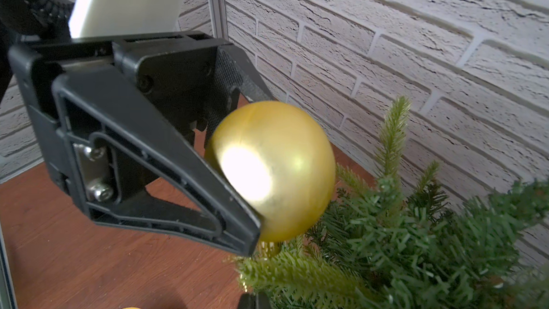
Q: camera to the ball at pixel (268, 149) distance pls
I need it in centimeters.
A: 9.0 cm
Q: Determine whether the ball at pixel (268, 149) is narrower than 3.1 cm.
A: no
